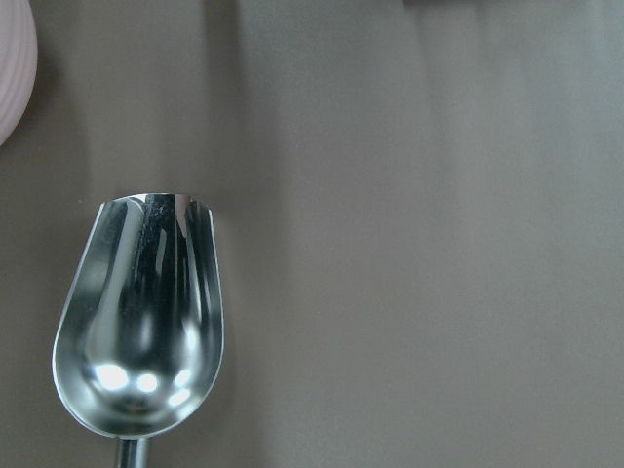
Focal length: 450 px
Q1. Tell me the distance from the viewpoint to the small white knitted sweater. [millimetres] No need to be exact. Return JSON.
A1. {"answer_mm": null}

Q2. Find a shiny steel scoop and give the pixel. Return JSON.
A2. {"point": [140, 323]}

